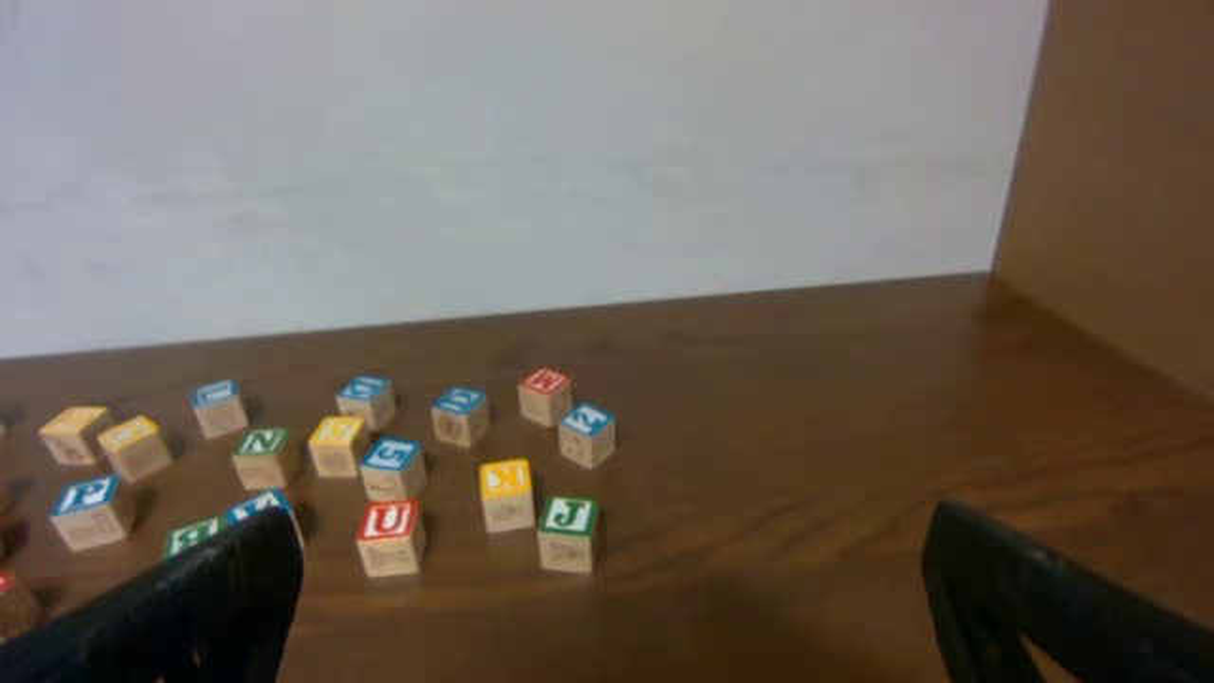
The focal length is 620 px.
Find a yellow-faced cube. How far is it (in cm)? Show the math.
Pixel: (69, 433)
Edges: (76, 406), (76, 463)
Apparent size = 463 - 406 = 57 px
Physical size ≈ 4.2 cm
Distance = focal length * physical size / apparent size = 620 * 4.2 / 57 = 45.7 cm
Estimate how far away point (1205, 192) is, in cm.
45.9
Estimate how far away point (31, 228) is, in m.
0.530
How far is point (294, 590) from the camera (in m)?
0.088
